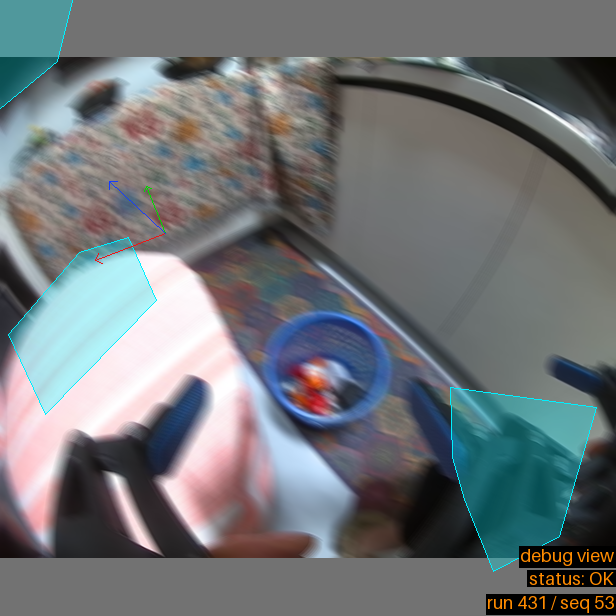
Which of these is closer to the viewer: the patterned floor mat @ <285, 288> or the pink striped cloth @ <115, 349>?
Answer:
the pink striped cloth
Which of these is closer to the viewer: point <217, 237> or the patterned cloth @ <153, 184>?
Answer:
the patterned cloth @ <153, 184>
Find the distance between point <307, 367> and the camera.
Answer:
619 mm
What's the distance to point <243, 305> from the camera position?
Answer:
875 mm
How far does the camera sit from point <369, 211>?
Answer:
606 mm
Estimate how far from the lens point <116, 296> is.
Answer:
306 mm
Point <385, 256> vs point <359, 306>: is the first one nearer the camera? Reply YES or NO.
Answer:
YES
